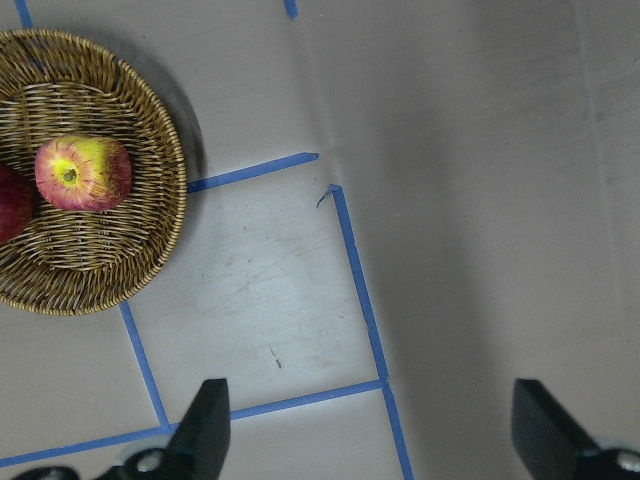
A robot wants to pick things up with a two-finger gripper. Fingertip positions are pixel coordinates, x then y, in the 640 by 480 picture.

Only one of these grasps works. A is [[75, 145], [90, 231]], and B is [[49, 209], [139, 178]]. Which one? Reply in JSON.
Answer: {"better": "B", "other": "finger_hits_object"}

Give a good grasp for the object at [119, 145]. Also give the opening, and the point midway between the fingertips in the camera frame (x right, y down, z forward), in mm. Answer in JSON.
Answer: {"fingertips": [[79, 217], [87, 124]], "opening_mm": 81, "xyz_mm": [-209, -61, 405]}

